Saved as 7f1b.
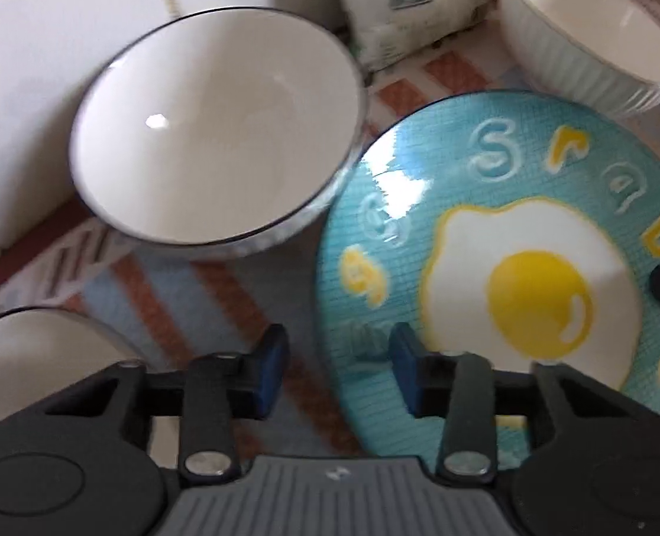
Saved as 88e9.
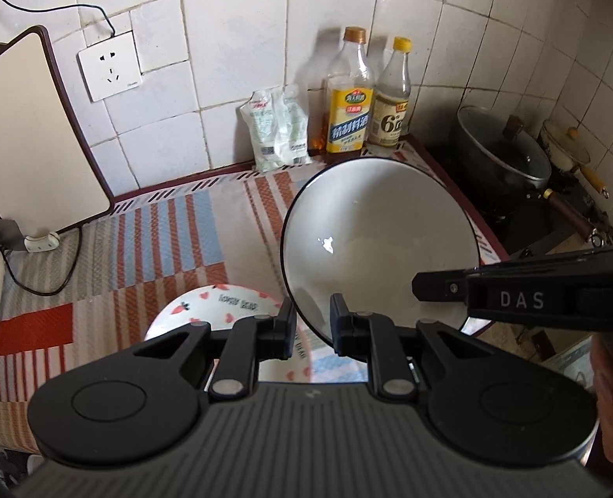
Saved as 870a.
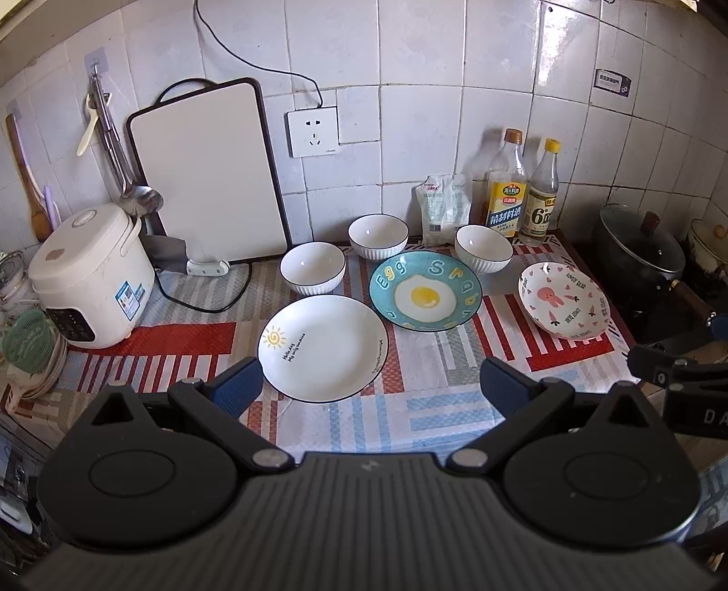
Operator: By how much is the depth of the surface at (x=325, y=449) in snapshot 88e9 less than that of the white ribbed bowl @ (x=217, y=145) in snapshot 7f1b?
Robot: 153 millimeters
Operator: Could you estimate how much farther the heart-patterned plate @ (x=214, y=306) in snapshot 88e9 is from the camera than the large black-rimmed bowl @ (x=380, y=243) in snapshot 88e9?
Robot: ~166 millimeters
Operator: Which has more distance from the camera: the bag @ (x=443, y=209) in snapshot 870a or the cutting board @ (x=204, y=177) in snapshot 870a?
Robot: the bag
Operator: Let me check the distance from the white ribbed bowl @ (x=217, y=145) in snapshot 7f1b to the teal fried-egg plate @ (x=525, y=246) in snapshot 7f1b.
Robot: ~154 millimeters
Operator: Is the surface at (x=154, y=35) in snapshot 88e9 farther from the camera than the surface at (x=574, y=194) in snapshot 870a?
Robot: no
